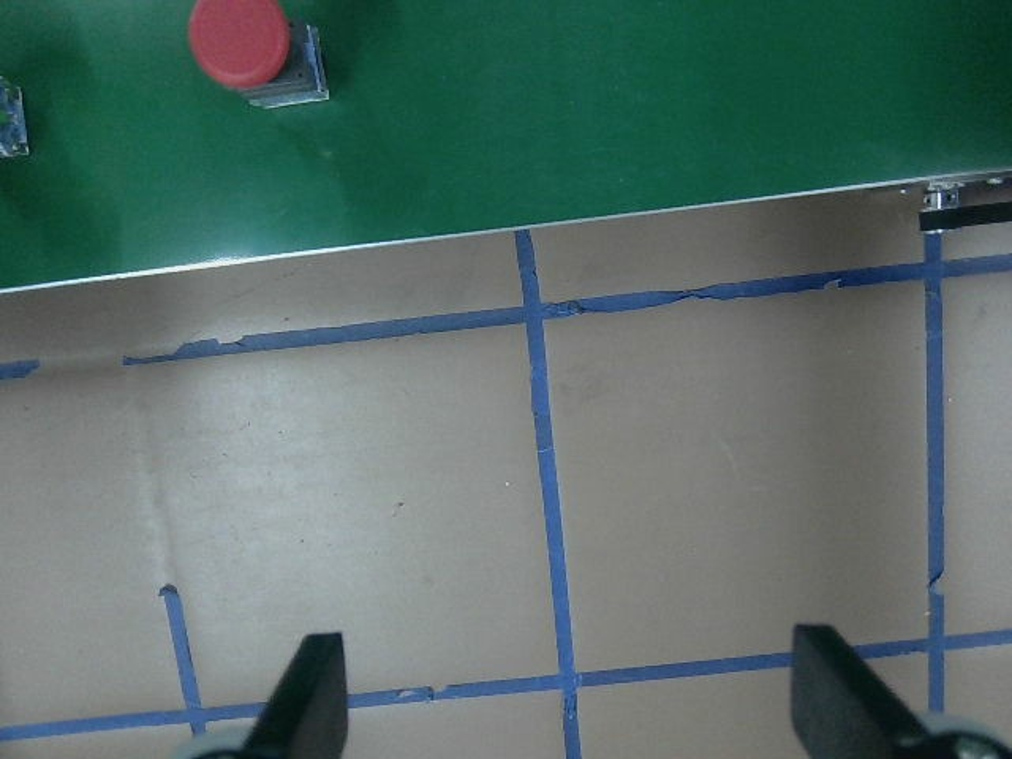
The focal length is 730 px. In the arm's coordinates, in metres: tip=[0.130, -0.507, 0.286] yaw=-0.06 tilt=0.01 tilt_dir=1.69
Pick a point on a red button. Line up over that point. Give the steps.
Red button: at (241, 40)
Going straight down, the gripper lands at: (534, 432)
Error right in the picture: about -0.118 m
Error up in the picture: about 0.184 m
Picture right, in the arm's axes = (cos(yaw), sin(yaw)) = (cos(-0.06), sin(-0.06)) = (0.998, -0.060)
Picture up, in the arm's axes = (-sin(yaw), cos(yaw)) = (0.060, 0.998)
Move = error right * picture right + error up * picture up = -0.118 * (0.998, -0.060) + 0.184 * (0.060, 0.998) = (-0.107, 0.191) m
New position = tip + move = (0.130, -0.507) + (-0.107, 0.191) = (0.023, -0.316) m
Distance to move = sqrt((-0.107)^2 + 0.191^2) = 0.219 m
Lined up before moving (within 0.02 m)? 0.219 >= 0.02, so no
